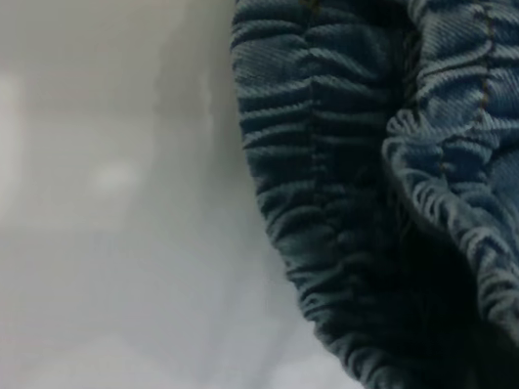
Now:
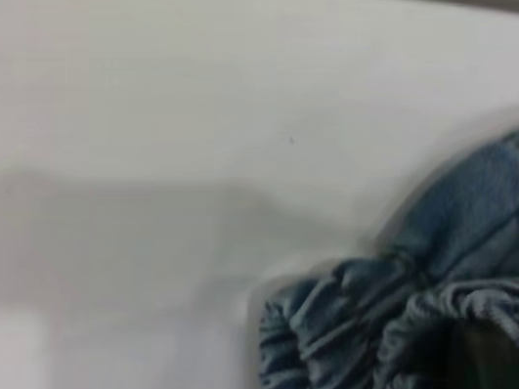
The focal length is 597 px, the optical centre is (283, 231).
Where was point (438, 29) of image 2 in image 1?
out of view
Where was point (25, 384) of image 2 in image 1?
out of view
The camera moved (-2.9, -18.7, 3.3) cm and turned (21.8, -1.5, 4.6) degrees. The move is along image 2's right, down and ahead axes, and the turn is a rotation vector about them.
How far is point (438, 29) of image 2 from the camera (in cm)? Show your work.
Match in image 1: out of view, so can't triangulate
Estimated depth: about 19.9 cm
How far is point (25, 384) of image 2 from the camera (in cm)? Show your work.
Match in image 1: out of view, so can't triangulate
Estimated depth: about 14.2 cm
